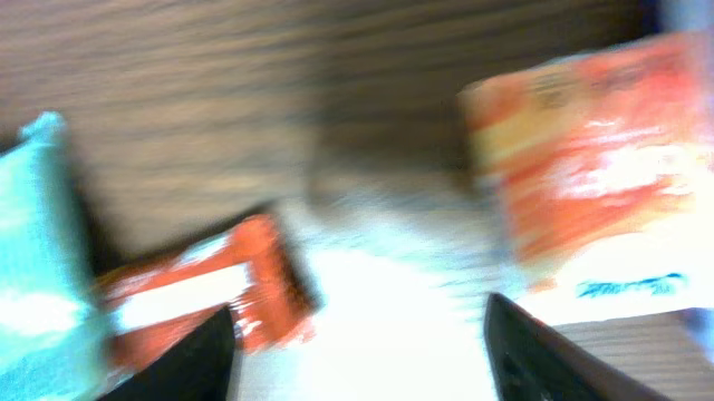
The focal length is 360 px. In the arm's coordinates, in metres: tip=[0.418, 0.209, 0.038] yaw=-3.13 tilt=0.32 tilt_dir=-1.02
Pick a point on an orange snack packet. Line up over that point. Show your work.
Orange snack packet: pixel (588, 126)
Spot straight below the gripper: (375, 270)
Gap right in the image ≈ 0.057 m
Gap up in the image ≈ 0.053 m
Image right, in the arm's axes = (cos(yaw), sin(yaw)) = (cos(-3.13), sin(-3.13)) = (-1.000, -0.012)
Image up, in the arm's axes = (-sin(yaw), cos(yaw)) = (0.012, -1.000)
Move = gap right × image right + gap up × image up = 0.057 × (-1.000, -0.012) + 0.053 × (0.012, -1.000) = (-0.056, -0.054) m
Target = tip + move = (0.418, 0.209) + (-0.056, -0.054) = (0.362, 0.155) m
Length of the move = √((-0.056)² + (-0.054)²) = 0.078 m
Lined up before moving (within 0.02 m)? 0.078 ≥ 0.02, so no
